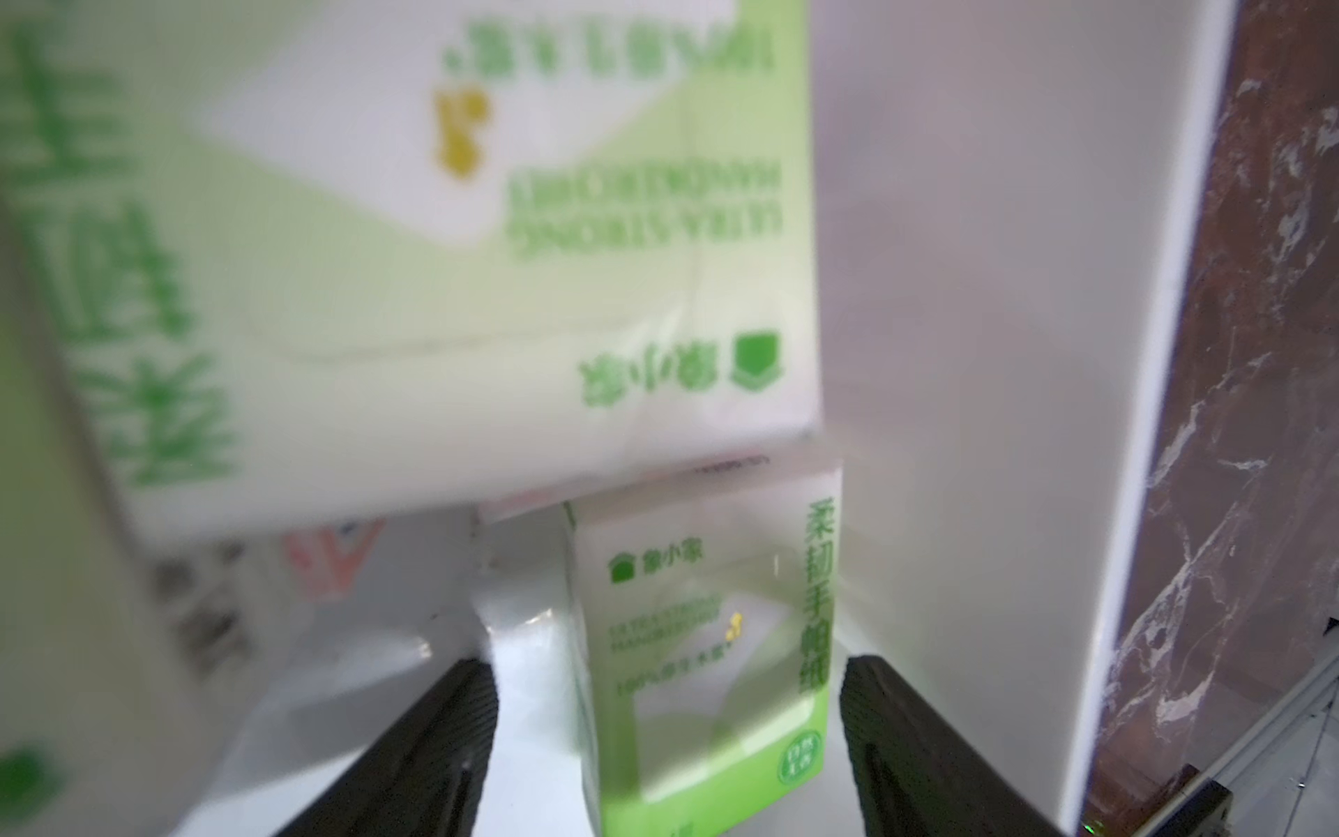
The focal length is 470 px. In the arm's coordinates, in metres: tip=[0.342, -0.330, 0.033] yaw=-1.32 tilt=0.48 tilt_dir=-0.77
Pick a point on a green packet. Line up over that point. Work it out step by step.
Green packet: at (704, 553)
Spot straight below the gripper: (666, 682)
Gap right in the picture ≈ 0.001 m
Gap up in the picture ≈ 0.033 m
Picture right, in the arm's axes = (cos(yaw), sin(yaw)) = (cos(-1.32), sin(-1.32)) = (0.248, -0.969)
Picture up, in the arm's axes = (-sin(yaw), cos(yaw)) = (0.969, 0.248)
Move = gap right * picture right + gap up * picture up = 0.001 * (0.248, -0.969) + 0.033 * (0.969, 0.248) = (0.032, 0.007) m
New position = tip + move = (0.342, -0.330) + (0.032, 0.007) = (0.374, -0.323) m
Length of the move = sqrt(0.032^2 + 0.007^2) = 0.033 m
Lined up to begin with (within 0.02 m)? 0.033 >= 0.02, so no
